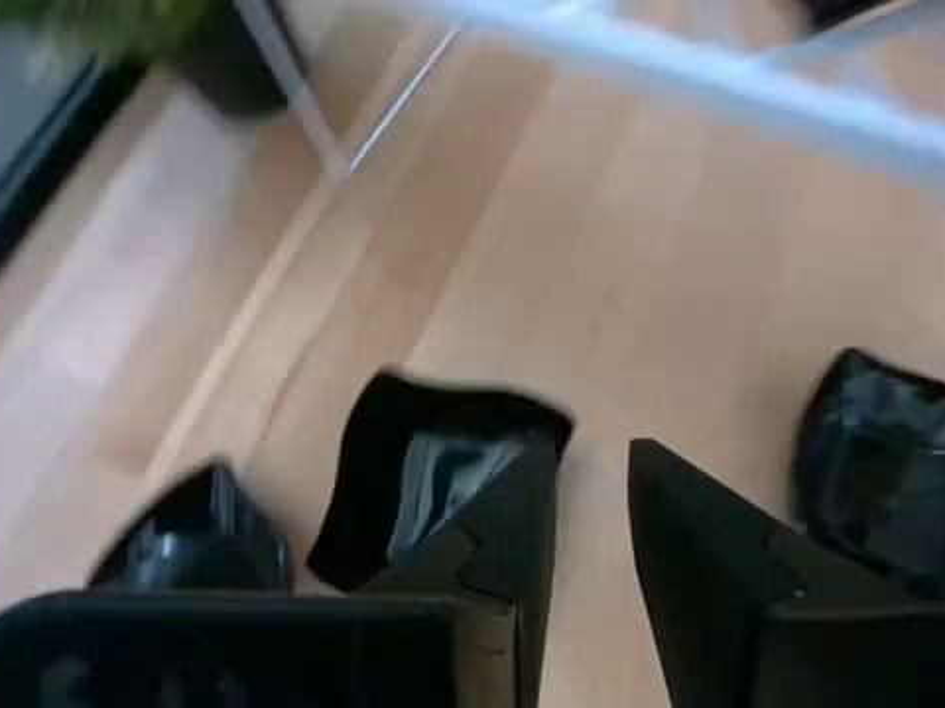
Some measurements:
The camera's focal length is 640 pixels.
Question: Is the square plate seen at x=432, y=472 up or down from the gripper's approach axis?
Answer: Move down.

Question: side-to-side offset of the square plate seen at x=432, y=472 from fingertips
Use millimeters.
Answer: Should be 44 millimeters left.

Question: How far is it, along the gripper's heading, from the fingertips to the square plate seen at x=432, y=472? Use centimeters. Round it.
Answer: Still 13 centimeters.

